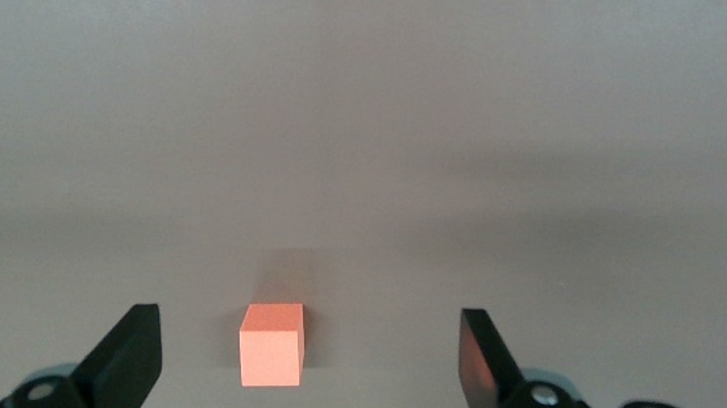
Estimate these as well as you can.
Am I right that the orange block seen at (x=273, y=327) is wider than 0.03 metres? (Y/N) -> Y.
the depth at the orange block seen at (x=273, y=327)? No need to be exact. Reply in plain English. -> Seen from the camera, the orange block seen at (x=273, y=327) lies at a depth of 53 centimetres.
